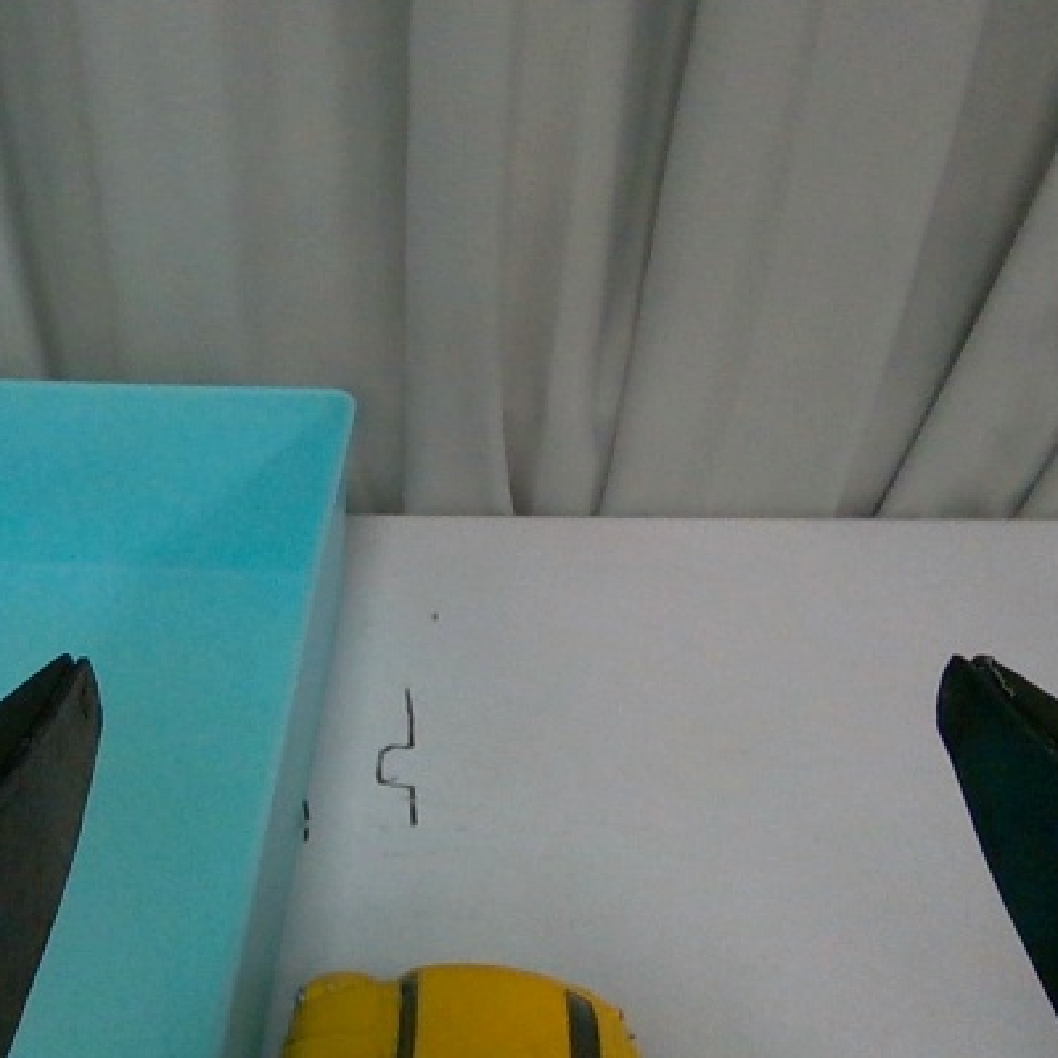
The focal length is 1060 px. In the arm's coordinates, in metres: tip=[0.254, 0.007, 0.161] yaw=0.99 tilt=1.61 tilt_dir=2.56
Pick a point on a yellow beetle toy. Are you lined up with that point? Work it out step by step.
Yellow beetle toy: at (464, 1019)
Going straight down, the gripper lands: below the image
Error right in the image ~ 0.012 m
Error up in the image ~ 0.112 m
Image right, in the arm's axes = (cos(yaw), sin(yaw)) = (cos(0.99), sin(0.99)) = (0.549, 0.836)
Image up, in the arm's axes = (-sin(yaw), cos(yaw)) = (-0.836, 0.549)
Move = error right * image right + error up * image up = 0.012 * (0.549, 0.836) + 0.112 * (-0.836, 0.549) = (-0.087, 0.072) m
New position = tip + move = (0.254, 0.007) + (-0.087, 0.072) = (0.167, 0.079) m
Distance to move = sqrt((-0.087)**2 + 0.072**2) = 0.113 m
Lined up (within 0.02 m)? 0.113 >= 0.02, so no
